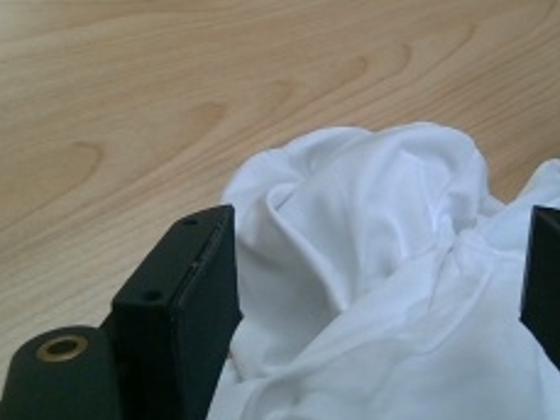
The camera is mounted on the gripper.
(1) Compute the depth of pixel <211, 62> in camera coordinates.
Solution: Approx. 21.7 centimeters
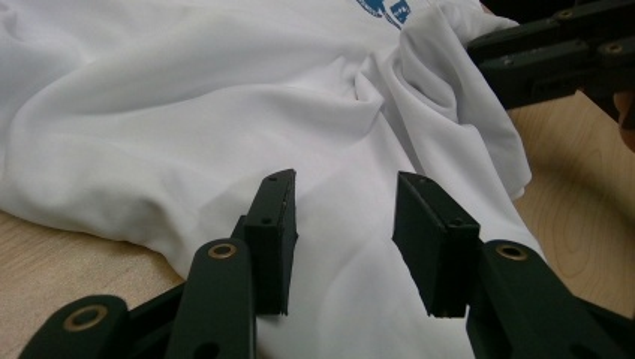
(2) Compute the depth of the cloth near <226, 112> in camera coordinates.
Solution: Approx. 11.3 centimeters
